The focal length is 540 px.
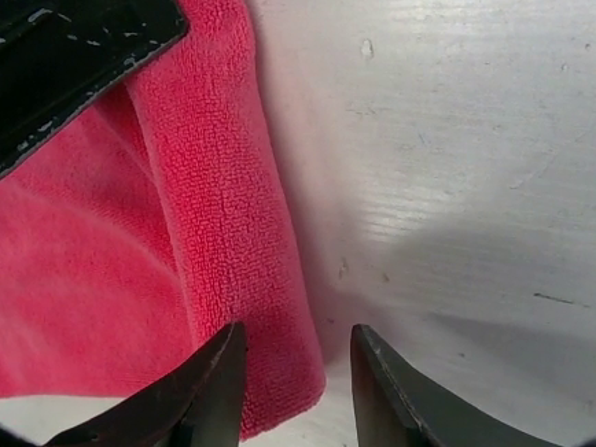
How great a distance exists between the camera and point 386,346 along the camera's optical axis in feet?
0.417

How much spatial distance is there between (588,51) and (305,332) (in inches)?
4.11

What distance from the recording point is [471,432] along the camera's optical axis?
0.253ft

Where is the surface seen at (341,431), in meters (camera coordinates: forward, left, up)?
(0.190, -0.016, -0.076)

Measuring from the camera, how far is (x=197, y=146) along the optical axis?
15.8 cm

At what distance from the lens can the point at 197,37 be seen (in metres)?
0.159

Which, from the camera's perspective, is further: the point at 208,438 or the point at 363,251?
the point at 363,251

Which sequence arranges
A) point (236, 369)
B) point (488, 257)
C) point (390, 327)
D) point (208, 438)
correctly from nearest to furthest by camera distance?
point (208, 438) → point (236, 369) → point (488, 257) → point (390, 327)

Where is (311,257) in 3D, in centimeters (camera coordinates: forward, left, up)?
(18.1, -0.4, -1.1)

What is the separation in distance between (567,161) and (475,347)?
2.25 inches

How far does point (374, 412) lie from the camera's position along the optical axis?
104 mm

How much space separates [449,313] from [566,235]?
39 millimetres

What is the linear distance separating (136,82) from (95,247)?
81 mm

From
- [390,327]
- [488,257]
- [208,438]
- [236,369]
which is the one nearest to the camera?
[208,438]

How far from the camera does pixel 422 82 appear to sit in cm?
14.7

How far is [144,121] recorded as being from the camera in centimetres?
16.1

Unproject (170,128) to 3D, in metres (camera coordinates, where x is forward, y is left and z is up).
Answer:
(0.158, 0.037, 0.027)

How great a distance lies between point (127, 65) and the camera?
0.493 ft

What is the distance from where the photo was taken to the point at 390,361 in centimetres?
11.5

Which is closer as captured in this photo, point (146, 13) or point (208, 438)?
point (208, 438)

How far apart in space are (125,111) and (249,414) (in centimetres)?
10.1

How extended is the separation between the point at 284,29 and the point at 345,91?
2.8cm

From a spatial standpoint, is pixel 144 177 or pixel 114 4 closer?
pixel 114 4
